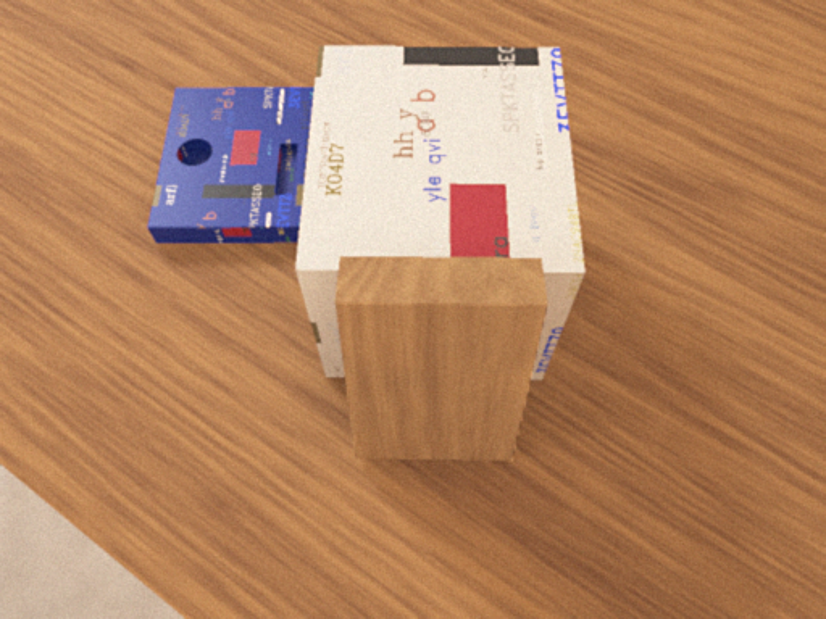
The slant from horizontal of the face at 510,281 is 11°.
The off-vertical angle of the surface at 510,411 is 11°.
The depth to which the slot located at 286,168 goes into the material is 5mm.
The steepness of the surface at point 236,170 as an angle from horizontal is 0°.
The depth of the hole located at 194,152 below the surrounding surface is 8mm.
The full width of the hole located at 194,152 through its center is 17mm.
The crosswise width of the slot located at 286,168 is 9mm.
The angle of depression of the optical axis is 62°.
